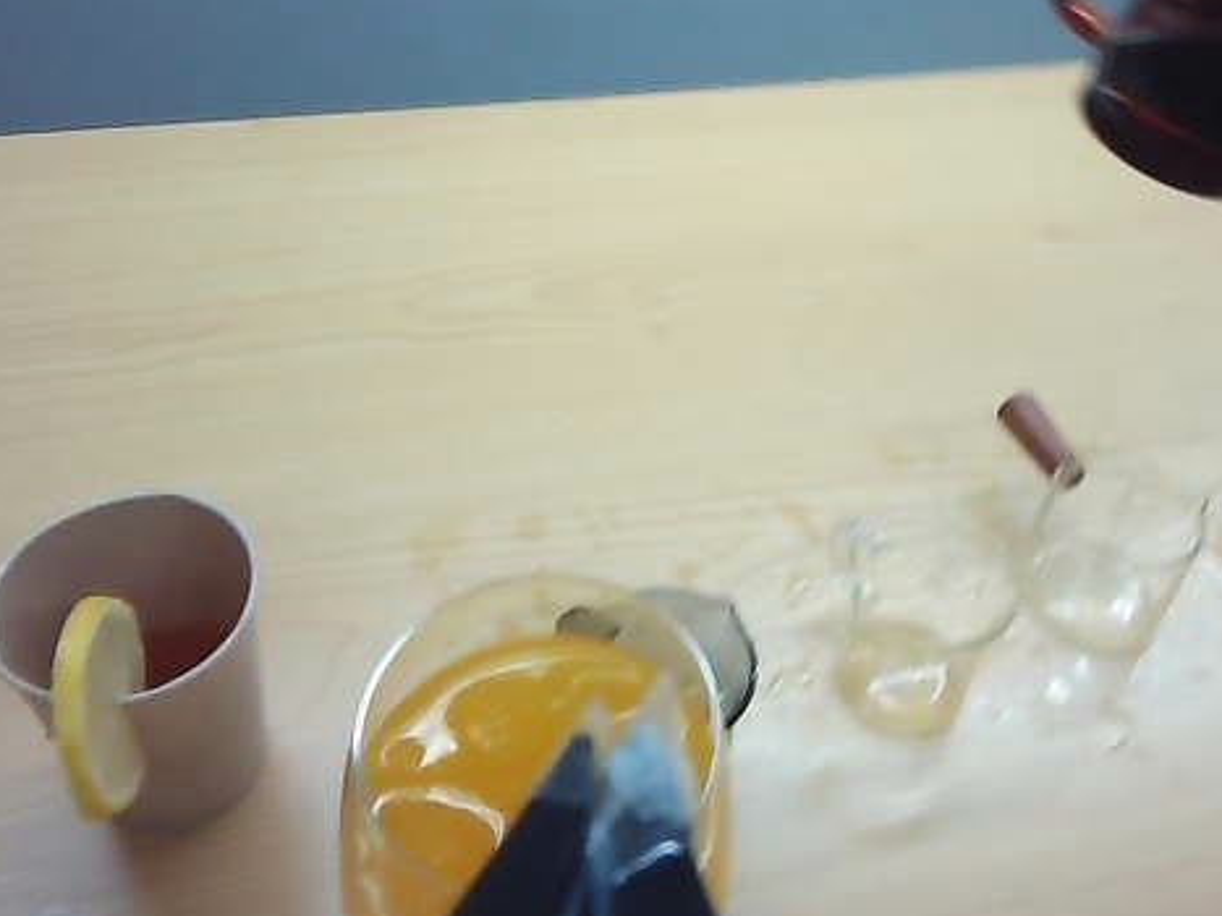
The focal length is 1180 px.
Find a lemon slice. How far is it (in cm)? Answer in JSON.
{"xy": [98, 658], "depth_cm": 31.1}
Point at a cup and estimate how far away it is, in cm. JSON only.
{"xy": [160, 553], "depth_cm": 38.4}
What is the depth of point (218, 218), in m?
0.635
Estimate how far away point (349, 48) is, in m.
0.798
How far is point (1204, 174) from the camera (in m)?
0.262
